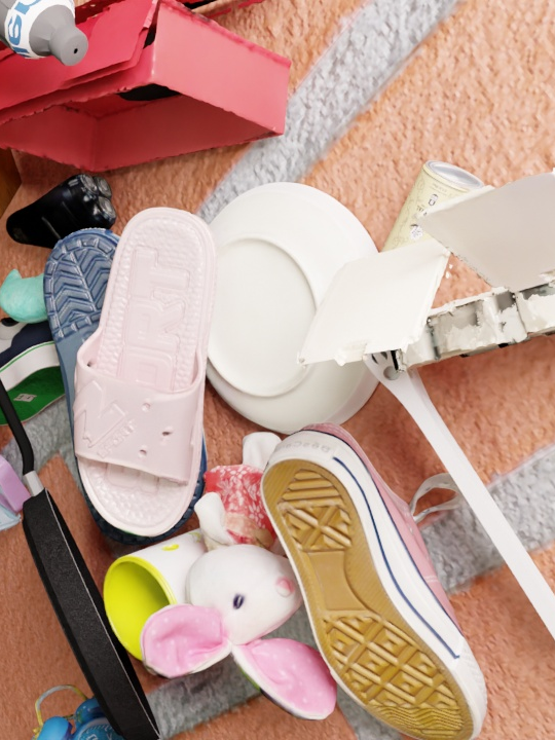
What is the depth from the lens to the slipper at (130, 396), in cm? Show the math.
Edge pixels: (141, 210), (141, 544)
True size parallel to the image plane ≈ 26.6 cm
Size in the image = 544 − 210 = 334 px
Focal length ≈ 940 px
Depth = focal length × true size ÷ size in the image = 940 × 26.6 ÷ 334 = 74.9 cm
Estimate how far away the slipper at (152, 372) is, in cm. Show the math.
Edge pixels: (153, 208), (130, 534)
True size parallel to the image plane ≈ 23.1 cm
Size in the image = √((153 − 130)² + (534 − 208)²) = 327 px
Depth = focal length × true size ÷ size in the image = 940 × 23.1 ÷ 327 = 66.4 cm
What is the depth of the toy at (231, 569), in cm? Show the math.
Edge pixels: (254, 433), (318, 720)
True size parallel to the image plane ≈ 20.7 cm
Size in the image = √((318 − 254)² + (720 − 433)²) = 294 px
Depth = focal length × true size ÷ size in the image = 940 × 20.7 ÷ 294 = 66.2 cm
